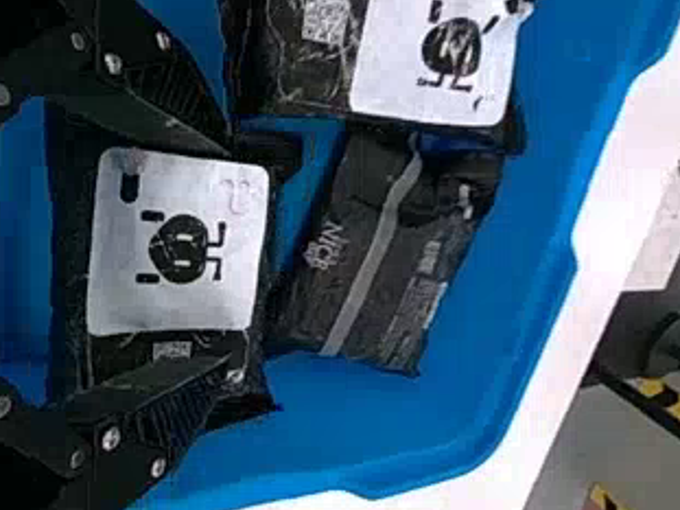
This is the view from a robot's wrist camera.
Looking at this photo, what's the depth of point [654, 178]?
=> 12.6 in
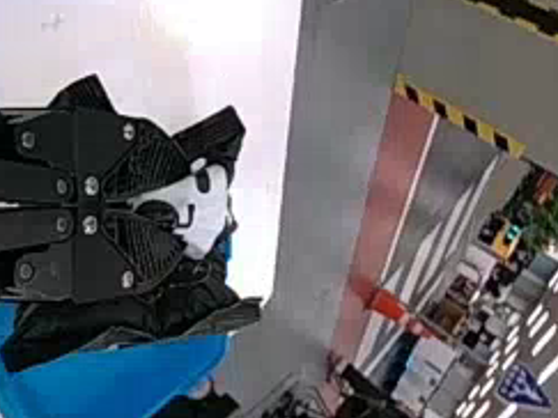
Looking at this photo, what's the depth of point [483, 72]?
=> 91.6 in
